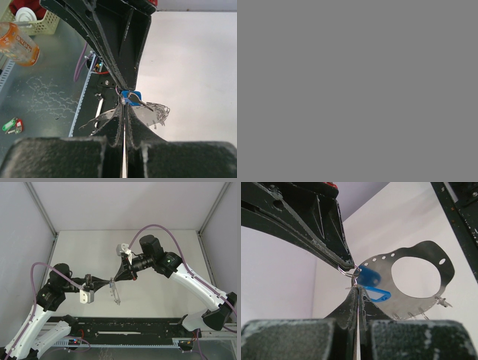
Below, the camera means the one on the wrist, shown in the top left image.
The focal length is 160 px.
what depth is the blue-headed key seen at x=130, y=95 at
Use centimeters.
16.0 cm
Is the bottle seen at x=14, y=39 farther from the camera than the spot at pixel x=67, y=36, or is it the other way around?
the spot at pixel x=67, y=36
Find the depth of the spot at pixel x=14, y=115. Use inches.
22.2 in
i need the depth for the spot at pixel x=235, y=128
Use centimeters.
40.5 cm
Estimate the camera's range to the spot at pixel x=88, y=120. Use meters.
0.499 m
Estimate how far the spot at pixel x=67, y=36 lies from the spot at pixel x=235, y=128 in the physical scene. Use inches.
25.9 in
